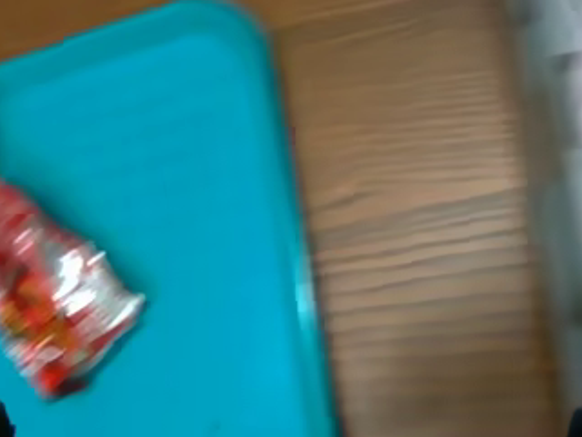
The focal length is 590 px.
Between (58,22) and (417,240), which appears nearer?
(417,240)

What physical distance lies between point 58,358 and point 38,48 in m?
0.20

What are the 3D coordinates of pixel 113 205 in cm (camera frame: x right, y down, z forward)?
(-10.2, -0.7, 33.9)

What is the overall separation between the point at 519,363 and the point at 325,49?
184mm

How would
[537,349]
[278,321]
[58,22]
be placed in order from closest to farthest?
[537,349] → [278,321] → [58,22]

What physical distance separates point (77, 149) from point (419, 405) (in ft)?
0.79

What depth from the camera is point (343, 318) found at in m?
0.29

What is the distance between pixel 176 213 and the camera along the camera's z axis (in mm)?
325

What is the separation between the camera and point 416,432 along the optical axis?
27.6 cm

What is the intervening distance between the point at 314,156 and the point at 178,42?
108 mm

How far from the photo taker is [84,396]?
32.9cm

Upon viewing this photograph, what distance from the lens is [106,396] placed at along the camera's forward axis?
0.33 meters

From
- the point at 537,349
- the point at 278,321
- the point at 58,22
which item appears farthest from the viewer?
the point at 58,22

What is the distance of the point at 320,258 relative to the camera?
0.30 metres

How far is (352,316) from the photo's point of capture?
0.958 feet

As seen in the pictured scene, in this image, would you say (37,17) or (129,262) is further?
(37,17)

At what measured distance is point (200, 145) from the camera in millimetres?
326

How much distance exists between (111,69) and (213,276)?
14.2 cm

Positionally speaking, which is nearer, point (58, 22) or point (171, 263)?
point (171, 263)

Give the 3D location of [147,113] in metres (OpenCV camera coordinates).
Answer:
(-0.083, -0.061, 0.339)

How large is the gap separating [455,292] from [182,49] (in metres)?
0.20

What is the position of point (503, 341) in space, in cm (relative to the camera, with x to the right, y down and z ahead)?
(9.7, 5.7, 26.9)

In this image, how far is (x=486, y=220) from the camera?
278 millimetres
